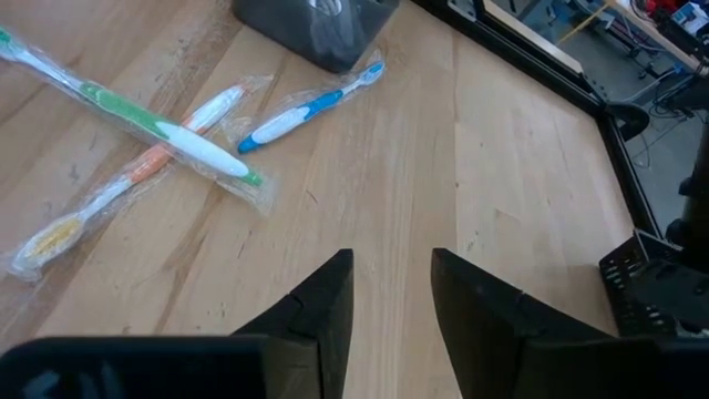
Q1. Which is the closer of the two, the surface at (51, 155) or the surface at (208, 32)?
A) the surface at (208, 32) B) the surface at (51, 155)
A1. B) the surface at (51, 155)

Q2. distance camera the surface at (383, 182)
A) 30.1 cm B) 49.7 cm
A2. A) 30.1 cm

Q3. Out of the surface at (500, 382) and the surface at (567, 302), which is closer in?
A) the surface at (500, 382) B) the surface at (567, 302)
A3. A) the surface at (500, 382)

